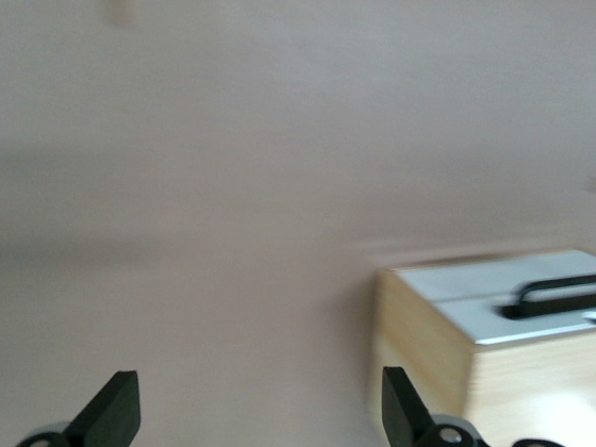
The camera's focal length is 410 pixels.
Relative to the camera, is the spot at 452,301 farther off than the spot at 378,274? No
distance camera the spot at 16,135
Answer in cm. 41.1
What distance is there between the spot at 179,122 and the spot at 219,145 (cm)? 5.0
Please tell me the depth of the spot at 179,122 as seen from the camera. Answer in cm. 44.8
I need to know if the spot at 197,69 is closer than 110 centimetres to the camera. Yes
distance from the spot at 16,135 to the spot at 378,274 (cm)? 46.0
Tell me how far into the scene the spot at 219,145 sits, measured from the camera. Answer in cm. 46.7
I'd like to know the distance between the spot at 452,301 and the spot at 11,285. Answer in cm. 50.8
